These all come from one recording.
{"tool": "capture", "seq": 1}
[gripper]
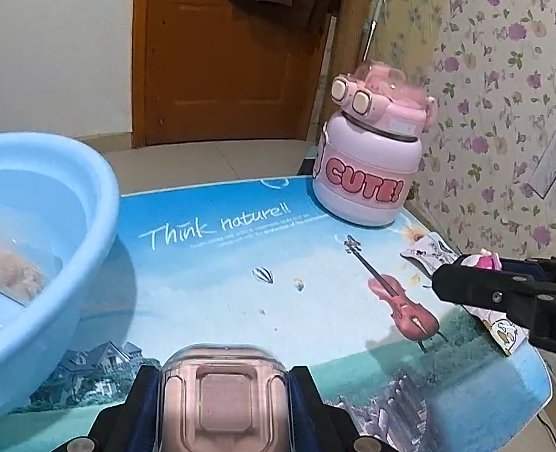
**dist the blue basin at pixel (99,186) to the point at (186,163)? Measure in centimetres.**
141.4 centimetres

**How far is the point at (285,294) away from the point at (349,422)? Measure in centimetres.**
19.9 centimetres

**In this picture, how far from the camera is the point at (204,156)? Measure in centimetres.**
161.9 centimetres

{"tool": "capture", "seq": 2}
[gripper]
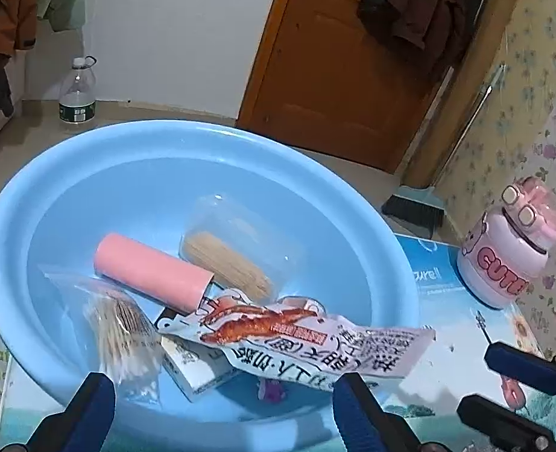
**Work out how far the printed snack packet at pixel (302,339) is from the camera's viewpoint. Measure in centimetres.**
18.9 centimetres

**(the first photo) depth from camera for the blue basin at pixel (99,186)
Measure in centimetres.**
18.9 centimetres

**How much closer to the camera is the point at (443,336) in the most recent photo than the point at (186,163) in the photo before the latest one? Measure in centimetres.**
120.9 centimetres

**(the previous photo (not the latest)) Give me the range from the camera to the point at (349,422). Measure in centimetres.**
8.2 centimetres

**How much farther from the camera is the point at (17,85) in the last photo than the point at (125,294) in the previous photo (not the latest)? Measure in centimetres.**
92.4 centimetres

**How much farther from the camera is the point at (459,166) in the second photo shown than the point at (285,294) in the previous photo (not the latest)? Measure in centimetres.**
132.9 centimetres

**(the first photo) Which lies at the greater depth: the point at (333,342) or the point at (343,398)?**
the point at (333,342)

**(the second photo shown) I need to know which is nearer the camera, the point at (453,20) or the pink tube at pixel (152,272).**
the pink tube at pixel (152,272)

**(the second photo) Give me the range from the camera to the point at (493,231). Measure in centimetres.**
39.0 centimetres

